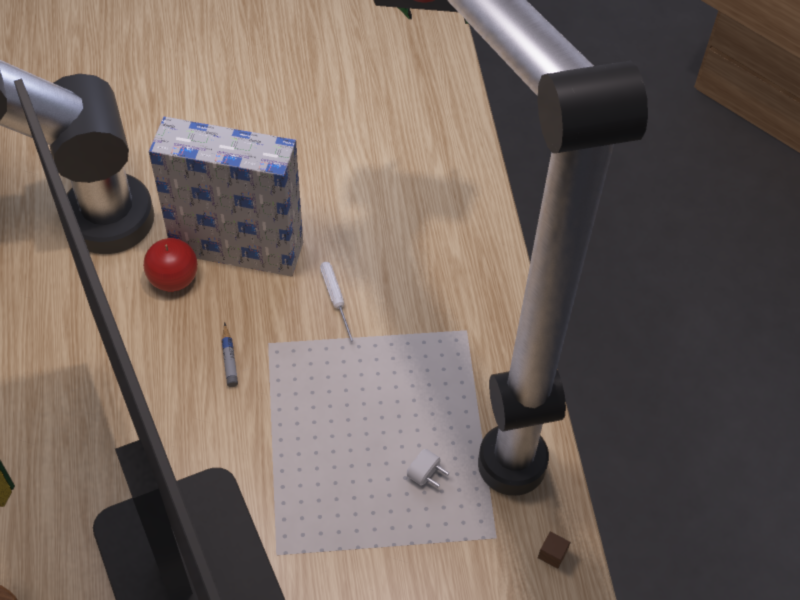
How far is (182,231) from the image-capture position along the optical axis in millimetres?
1573

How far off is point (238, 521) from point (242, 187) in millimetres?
391

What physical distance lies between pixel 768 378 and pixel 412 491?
1.25 meters

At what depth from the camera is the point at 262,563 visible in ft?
4.52

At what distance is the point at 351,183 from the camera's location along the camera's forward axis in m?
1.70

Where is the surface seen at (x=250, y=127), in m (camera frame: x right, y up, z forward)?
(-0.211, 0.244, 1.747)

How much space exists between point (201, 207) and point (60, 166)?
17.3 cm

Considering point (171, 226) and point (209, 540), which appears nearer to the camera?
point (209, 540)

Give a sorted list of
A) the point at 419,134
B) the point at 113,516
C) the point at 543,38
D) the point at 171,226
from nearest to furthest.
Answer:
1. the point at 543,38
2. the point at 113,516
3. the point at 171,226
4. the point at 419,134

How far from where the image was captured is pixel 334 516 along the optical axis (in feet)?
4.67

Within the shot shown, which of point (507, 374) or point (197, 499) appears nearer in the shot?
point (507, 374)

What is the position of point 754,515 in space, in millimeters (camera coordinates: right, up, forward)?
(659, -401, 2300)

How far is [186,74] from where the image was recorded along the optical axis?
1801mm

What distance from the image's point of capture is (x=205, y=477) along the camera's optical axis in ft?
4.71

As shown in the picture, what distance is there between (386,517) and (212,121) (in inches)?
25.63

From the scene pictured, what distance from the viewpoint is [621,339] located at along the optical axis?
8.229 ft

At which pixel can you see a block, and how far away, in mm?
[554,550], 1378 mm

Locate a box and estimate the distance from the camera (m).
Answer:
(229, 194), 1.487 m

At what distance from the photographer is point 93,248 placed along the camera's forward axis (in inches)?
63.24
